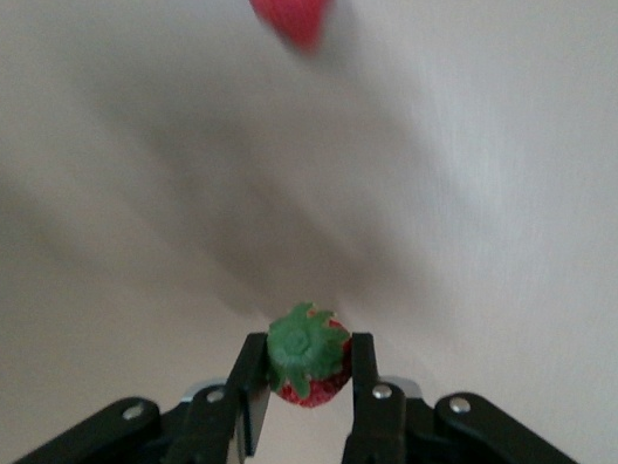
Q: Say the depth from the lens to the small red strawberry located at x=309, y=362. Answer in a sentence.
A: The range from the camera to the small red strawberry located at x=309, y=362 is 13.8 cm.
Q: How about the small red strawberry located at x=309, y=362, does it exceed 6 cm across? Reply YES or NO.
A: NO
